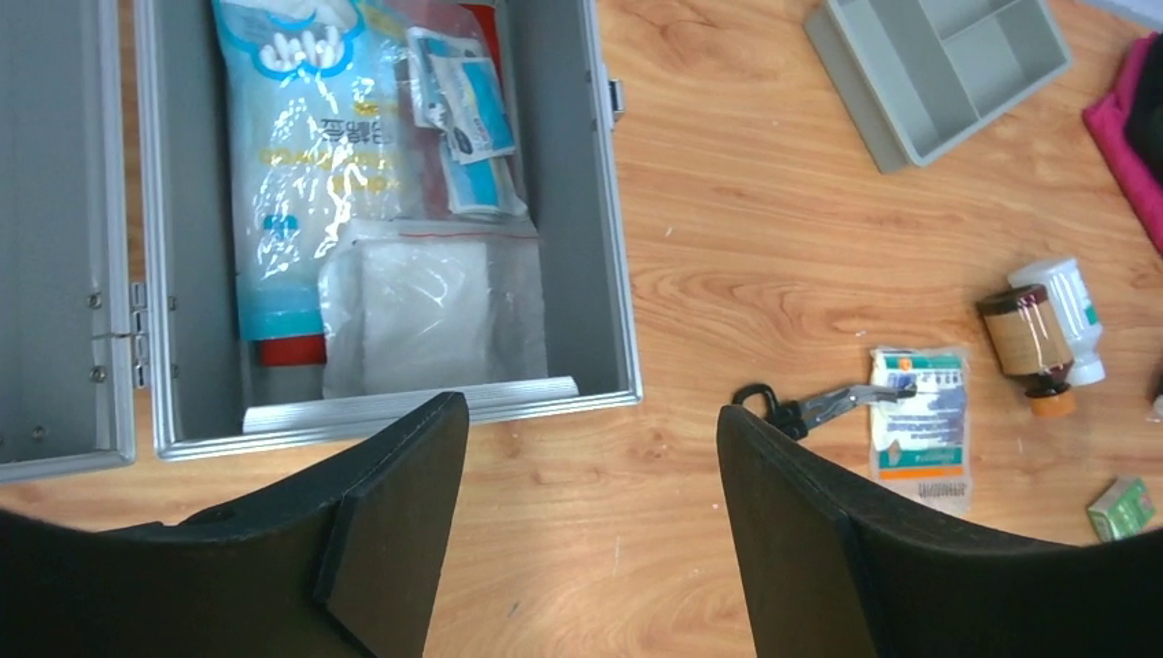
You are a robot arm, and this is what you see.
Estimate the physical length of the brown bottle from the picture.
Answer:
10.3 centimetres.
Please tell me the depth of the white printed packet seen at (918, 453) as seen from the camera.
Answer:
42.5 centimetres.
